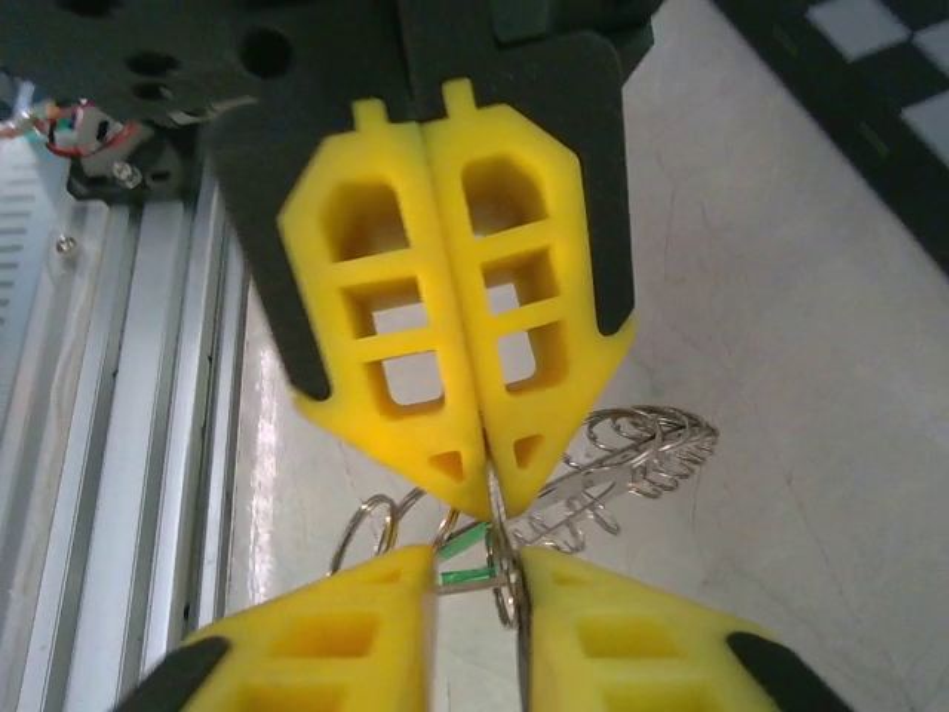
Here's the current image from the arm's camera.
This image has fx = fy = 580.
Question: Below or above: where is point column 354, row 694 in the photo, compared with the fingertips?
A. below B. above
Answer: A

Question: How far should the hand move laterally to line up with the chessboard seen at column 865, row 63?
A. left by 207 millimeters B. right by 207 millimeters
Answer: B

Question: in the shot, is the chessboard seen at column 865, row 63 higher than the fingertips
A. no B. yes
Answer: B

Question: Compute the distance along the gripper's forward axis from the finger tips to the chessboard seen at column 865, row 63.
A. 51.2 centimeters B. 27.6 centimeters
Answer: B

